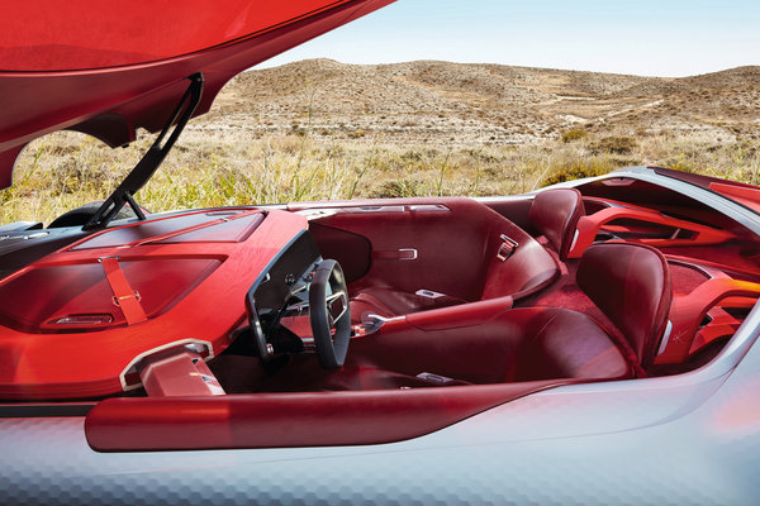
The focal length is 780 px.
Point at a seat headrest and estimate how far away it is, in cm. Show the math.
Location: (630, 291)
Opposite edges: (604, 244), (654, 358)
Size in the image = √((654 − 604)² + (358 − 244)²) = 124 px
Real size ≈ 37.2 cm
Depth = focal length × real size ÷ size in the image = 780 × 37.2 ÷ 124 = 234.0 cm
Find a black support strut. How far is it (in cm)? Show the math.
Location: (150, 160)
Opposite edges: (96, 229), (202, 75)
Size in the image = √((202 − 96)² + (229 − 75)²) = 187 px
Real size ≈ 62.9 cm
Depth = focal length × real size ÷ size in the image = 780 × 62.9 ÷ 187 = 262.4 cm
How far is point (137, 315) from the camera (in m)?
2.226
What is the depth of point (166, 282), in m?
2.381
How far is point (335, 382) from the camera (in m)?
2.683
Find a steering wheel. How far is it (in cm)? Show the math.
Location: (329, 314)
Opposite edges: (327, 259), (332, 368)
Size in the image = √((332 − 327)² + (368 − 259)²) = 109 px
Real size ≈ 33.4 cm
Depth = focal length × real size ÷ size in the image = 780 × 33.4 ÷ 109 = 239.0 cm
